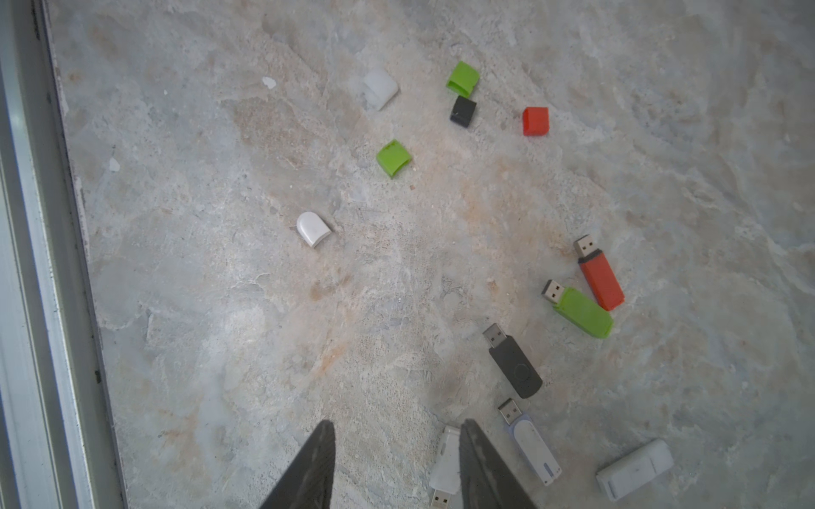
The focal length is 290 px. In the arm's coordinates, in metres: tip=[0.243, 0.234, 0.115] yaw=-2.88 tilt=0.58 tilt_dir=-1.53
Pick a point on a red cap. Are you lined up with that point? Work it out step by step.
Red cap: at (536, 120)
Where the gripper would land: (375, 364)
Gap right in the picture ≈ 0.117 m
Gap up in the picture ≈ 0.167 m
Picture right, in the arm's axes = (cos(yaw), sin(yaw)) = (cos(-2.88), sin(-2.88)) = (-0.966, -0.259)
Picture up, in the arm's axes = (-sin(yaw), cos(yaw)) = (0.259, -0.966)
Move = gap right * picture right + gap up * picture up = 0.117 * (-0.966, -0.259) + 0.167 * (0.259, -0.966) = (-0.070, -0.192) m
New position = tip + move = (0.243, 0.234) + (-0.070, -0.192) = (0.173, 0.042) m
Length of the move = sqrt((-0.070)^2 + (-0.192)^2) = 0.204 m
Lined up (within 0.02 m)? 0.204 >= 0.02, so no
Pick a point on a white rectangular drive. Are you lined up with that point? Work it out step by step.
White rectangular drive: at (634, 469)
Where the gripper would land: (375, 364)
Gap right in the picture ≈ 0.191 m
Gap up in the picture ≈ -0.072 m
Picture right, in the arm's axes = (cos(yaw), sin(yaw)) = (cos(-2.88), sin(-2.88)) = (-0.966, -0.259)
Picture up, in the arm's axes = (-sin(yaw), cos(yaw)) = (0.259, -0.966)
Move = gap right * picture right + gap up * picture up = 0.191 * (-0.966, -0.259) + (-0.072) * (0.259, -0.966) = (-0.203, 0.020) m
New position = tip + move = (0.243, 0.234) + (-0.203, 0.020) = (0.040, 0.254) m
Length of the move = sqrt((-0.203)^2 + 0.020^2) = 0.204 m
Lined up (within 0.02 m)? 0.204 >= 0.02, so no
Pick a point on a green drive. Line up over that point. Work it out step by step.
Green drive: at (582, 310)
Where the gripper would land: (375, 364)
Gap right in the picture ≈ 0.149 m
Gap up in the picture ≈ 0.036 m
Picture right, in the arm's axes = (cos(yaw), sin(yaw)) = (cos(-2.88), sin(-2.88)) = (-0.966, -0.259)
Picture up, in the arm's axes = (-sin(yaw), cos(yaw)) = (0.259, -0.966)
Move = gap right * picture right + gap up * picture up = 0.149 * (-0.966, -0.259) + 0.036 * (0.259, -0.966) = (-0.135, -0.073) m
New position = tip + move = (0.243, 0.234) + (-0.135, -0.073) = (0.108, 0.161) m
Length of the move = sqrt((-0.135)^2 + (-0.073)^2) = 0.153 m
Already lined up (within 0.02 m)? 0.153 >= 0.02, so no
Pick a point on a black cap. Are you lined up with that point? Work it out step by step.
Black cap: at (462, 111)
Where the gripper would land: (375, 364)
Gap right in the picture ≈ 0.060 m
Gap up in the picture ≈ 0.170 m
Picture right, in the arm's axes = (cos(yaw), sin(yaw)) = (cos(-2.88), sin(-2.88)) = (-0.966, -0.259)
Picture up, in the arm's axes = (-sin(yaw), cos(yaw)) = (0.259, -0.966)
Move = gap right * picture right + gap up * picture up = 0.060 * (-0.966, -0.259) + 0.170 * (0.259, -0.966) = (-0.014, -0.180) m
New position = tip + move = (0.243, 0.234) + (-0.014, -0.180) = (0.229, 0.054) m
Length of the move = sqrt((-0.014)^2 + (-0.180)^2) = 0.181 m
Lined up (within 0.02 m)? 0.181 >= 0.02, so no
